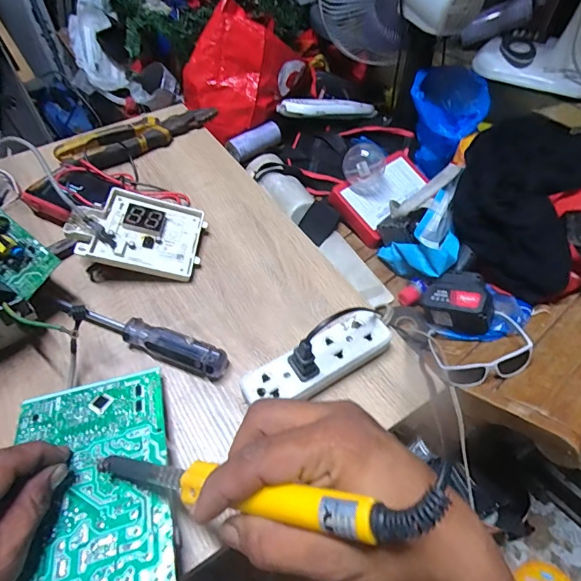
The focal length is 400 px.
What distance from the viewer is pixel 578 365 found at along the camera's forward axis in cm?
63.0

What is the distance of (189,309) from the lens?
0.423 meters

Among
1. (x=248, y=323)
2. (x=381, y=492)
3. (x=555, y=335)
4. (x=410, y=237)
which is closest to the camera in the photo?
(x=381, y=492)

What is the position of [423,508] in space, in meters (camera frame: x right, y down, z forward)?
(0.055, 0.090, 0.167)

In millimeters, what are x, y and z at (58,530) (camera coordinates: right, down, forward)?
(-156, 162, 271)

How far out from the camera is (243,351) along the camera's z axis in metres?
0.394

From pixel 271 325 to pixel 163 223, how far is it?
0.569ft

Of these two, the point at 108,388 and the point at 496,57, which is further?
the point at 496,57

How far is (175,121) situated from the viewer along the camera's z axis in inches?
23.84

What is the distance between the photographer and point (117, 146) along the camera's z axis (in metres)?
0.544

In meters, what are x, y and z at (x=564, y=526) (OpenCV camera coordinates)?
(0.633, 0.545, 0.931)

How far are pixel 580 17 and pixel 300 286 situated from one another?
2.739 ft

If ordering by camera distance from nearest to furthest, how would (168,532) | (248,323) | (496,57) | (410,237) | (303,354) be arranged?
(168,532) → (303,354) → (248,323) → (410,237) → (496,57)

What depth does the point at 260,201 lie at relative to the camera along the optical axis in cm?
52.6

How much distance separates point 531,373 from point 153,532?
61.2 centimetres

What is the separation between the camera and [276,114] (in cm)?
113.0

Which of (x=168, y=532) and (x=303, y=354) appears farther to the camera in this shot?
(x=303, y=354)

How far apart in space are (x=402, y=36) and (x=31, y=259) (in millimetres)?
897

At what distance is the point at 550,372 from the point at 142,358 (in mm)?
611

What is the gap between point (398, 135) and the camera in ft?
3.422

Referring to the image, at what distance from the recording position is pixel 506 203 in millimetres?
742

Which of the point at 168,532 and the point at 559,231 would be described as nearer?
the point at 168,532

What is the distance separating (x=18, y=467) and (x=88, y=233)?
240 mm
